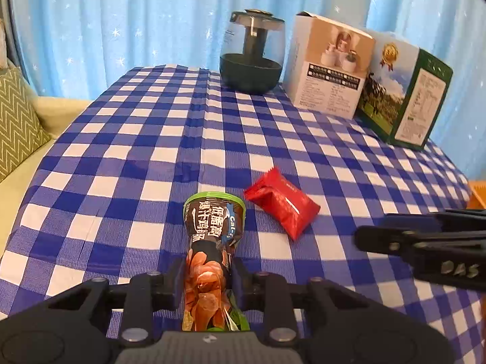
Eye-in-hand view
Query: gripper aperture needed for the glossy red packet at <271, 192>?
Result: Approx. 3.4 centimeters
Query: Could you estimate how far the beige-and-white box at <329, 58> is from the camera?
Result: Approx. 36.0 centimeters
